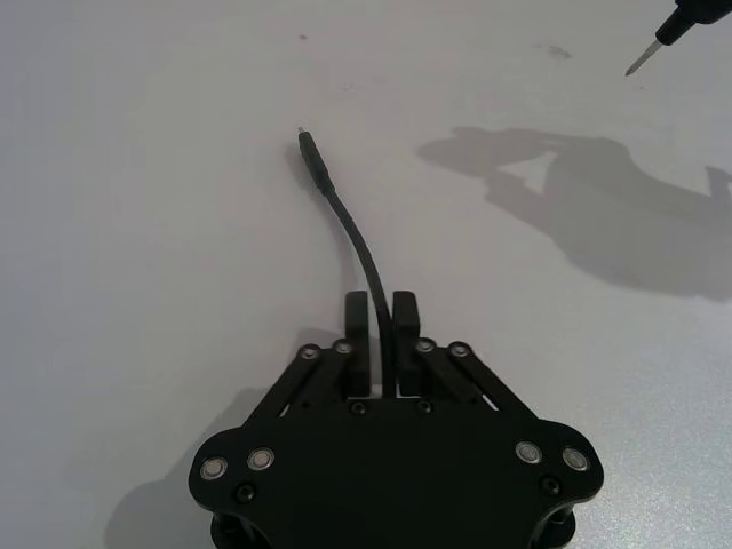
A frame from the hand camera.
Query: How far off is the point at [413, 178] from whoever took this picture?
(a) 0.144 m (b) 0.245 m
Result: (b) 0.245 m
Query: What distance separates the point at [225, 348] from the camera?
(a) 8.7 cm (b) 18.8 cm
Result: (b) 18.8 cm
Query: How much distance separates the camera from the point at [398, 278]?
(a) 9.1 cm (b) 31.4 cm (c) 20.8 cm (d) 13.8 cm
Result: (c) 20.8 cm
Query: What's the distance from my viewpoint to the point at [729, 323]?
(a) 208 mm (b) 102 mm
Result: (a) 208 mm
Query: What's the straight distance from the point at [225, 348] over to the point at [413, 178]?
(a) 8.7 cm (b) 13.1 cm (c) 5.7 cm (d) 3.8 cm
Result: (b) 13.1 cm
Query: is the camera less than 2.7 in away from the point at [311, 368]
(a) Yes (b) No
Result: (b) No
